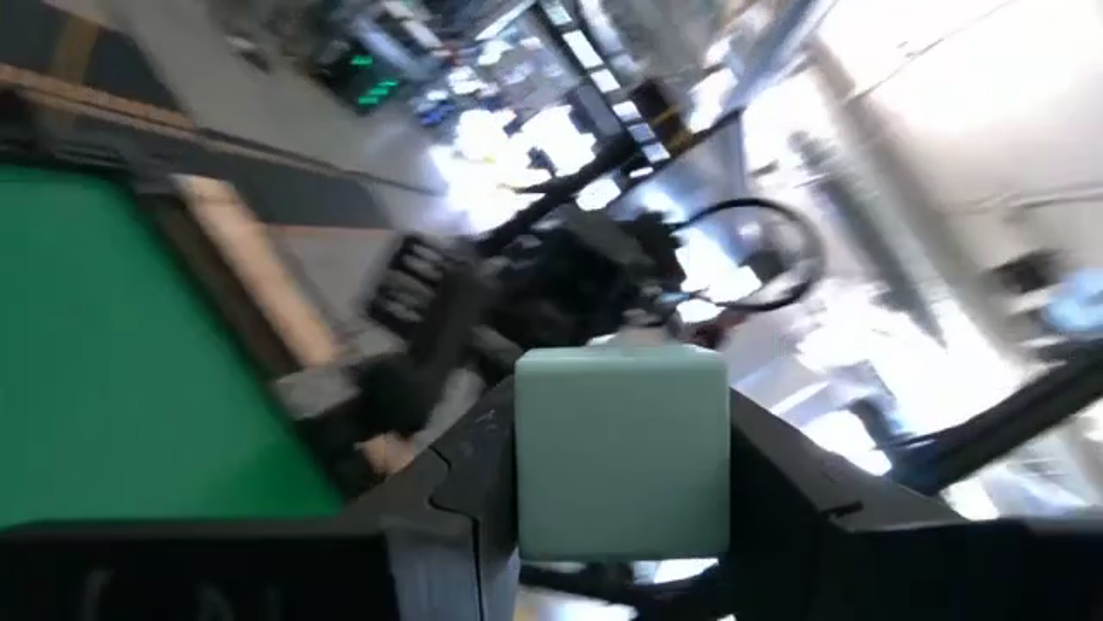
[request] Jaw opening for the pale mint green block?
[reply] About 1.2 inches
